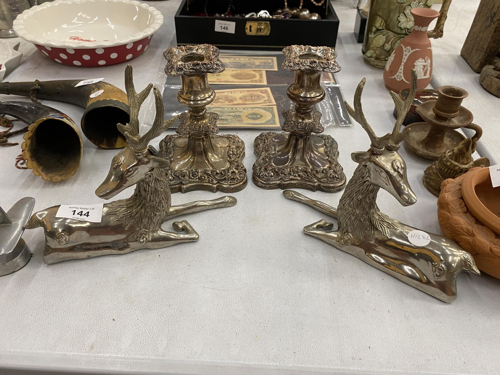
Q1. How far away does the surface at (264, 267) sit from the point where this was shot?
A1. I'd say 51.9cm.

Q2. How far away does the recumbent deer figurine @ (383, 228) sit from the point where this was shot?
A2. I'd say 49.9cm.

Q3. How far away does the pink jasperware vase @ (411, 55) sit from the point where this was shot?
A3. I'd say 72.2cm.

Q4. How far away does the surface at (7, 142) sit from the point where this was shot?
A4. I'd say 66.4cm.

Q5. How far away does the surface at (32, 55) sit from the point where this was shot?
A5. I'd say 86.3cm.

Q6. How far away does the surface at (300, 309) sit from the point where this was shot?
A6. I'd say 48.3cm.

